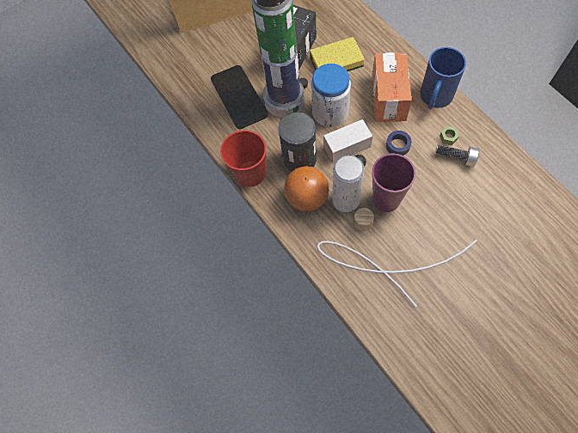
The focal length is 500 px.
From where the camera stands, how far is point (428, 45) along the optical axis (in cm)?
223.8

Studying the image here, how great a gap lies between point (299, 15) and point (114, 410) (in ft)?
4.644

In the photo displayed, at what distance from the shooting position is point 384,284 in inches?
35.08

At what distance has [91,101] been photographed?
223.5 cm

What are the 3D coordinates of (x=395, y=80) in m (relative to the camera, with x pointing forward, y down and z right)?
(0.971, -0.268, 0.209)

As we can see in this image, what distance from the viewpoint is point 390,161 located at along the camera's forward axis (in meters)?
0.881

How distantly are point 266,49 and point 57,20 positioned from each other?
1.977 metres

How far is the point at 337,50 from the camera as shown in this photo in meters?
1.067

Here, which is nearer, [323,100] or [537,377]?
[537,377]

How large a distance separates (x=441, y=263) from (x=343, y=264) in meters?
0.179

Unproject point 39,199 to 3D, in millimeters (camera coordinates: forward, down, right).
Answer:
(2067, -67, -984)

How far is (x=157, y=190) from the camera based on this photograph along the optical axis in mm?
2048

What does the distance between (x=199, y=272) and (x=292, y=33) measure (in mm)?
1222

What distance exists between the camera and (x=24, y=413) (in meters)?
1.756

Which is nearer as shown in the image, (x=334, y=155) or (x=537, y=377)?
(x=537, y=377)

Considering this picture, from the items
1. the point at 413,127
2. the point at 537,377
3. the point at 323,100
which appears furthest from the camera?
the point at 413,127

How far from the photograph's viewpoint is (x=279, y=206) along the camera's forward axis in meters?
0.964
